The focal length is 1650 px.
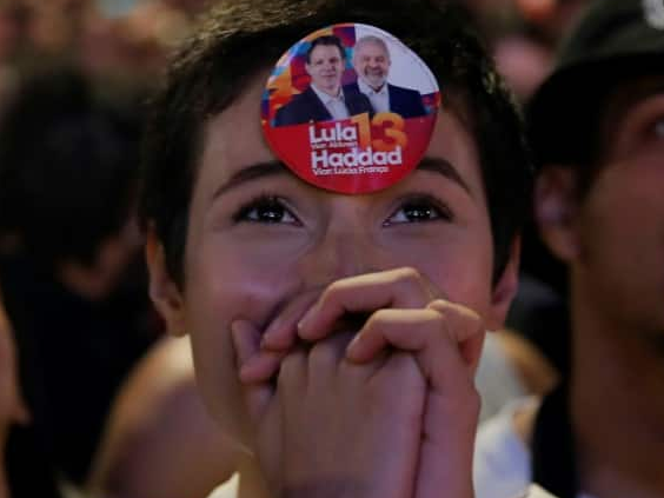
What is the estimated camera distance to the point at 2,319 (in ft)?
8.66

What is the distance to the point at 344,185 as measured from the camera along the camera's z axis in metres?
1.66

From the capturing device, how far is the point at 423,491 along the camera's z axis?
154cm

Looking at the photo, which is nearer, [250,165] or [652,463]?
[250,165]

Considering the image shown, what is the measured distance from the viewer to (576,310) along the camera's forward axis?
106 inches

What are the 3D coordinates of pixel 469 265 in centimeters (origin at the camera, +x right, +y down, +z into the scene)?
(15, 2, 175)

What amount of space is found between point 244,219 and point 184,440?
1480 mm

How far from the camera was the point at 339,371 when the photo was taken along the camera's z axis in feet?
5.14

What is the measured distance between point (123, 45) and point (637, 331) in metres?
4.92

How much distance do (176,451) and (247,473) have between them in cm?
131

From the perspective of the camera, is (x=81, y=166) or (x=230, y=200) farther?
(x=81, y=166)

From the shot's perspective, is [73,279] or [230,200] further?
[73,279]

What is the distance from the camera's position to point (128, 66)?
694cm

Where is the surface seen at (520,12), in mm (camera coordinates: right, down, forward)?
(834, -1043, 7325)

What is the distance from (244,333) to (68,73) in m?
3.03

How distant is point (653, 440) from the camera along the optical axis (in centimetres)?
249

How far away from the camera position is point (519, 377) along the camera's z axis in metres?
3.14

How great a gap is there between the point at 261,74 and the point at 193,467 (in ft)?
4.83

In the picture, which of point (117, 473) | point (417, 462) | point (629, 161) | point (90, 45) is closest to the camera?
point (417, 462)

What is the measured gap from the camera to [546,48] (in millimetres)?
6275

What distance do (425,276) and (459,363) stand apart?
6.6 inches

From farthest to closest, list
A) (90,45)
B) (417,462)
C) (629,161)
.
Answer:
(90,45) > (629,161) > (417,462)

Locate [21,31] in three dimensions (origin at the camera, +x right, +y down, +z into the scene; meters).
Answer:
(-1.44, -1.01, 7.70)
